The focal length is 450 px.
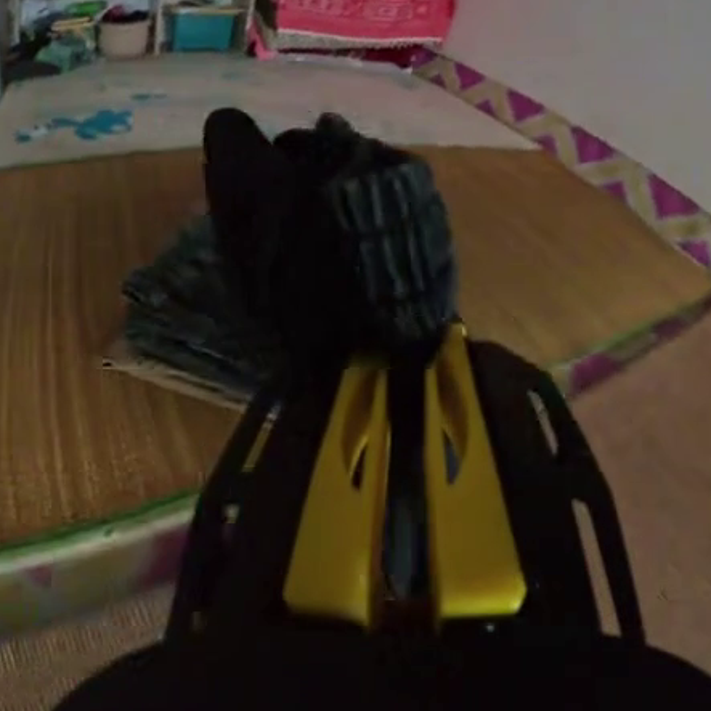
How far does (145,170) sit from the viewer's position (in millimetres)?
1073

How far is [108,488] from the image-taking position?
1.735 feet

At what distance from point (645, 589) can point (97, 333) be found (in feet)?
3.065

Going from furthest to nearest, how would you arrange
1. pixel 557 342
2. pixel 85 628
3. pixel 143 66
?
1. pixel 143 66
2. pixel 557 342
3. pixel 85 628

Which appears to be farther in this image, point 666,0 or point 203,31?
point 203,31

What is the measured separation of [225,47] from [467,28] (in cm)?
136.7

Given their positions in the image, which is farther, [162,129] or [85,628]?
[162,129]

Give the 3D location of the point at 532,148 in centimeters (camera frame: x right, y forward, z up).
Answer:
(77.9, 181.4, 93.1)

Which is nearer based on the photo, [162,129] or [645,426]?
[645,426]

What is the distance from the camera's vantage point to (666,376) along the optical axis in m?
0.877

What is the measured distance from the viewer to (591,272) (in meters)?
1.123

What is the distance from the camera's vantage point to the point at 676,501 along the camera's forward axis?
2.128 ft

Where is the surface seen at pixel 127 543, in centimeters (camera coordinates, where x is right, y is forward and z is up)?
(-27.8, 49.5, -22.5)

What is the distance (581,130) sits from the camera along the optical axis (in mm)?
1734

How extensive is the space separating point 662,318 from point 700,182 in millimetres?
827

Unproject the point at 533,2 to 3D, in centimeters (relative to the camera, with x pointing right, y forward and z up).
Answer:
(81.2, 167.6, 170.0)

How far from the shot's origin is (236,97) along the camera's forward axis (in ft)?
5.257

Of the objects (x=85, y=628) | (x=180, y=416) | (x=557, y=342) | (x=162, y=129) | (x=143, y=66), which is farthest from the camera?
(x=143, y=66)

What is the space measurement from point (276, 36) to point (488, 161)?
52.80 inches

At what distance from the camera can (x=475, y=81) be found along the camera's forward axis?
2142 mm

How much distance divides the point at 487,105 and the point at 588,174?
2.359 feet

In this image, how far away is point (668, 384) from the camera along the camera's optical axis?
2.825ft

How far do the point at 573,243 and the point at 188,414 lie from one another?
114.0 centimetres
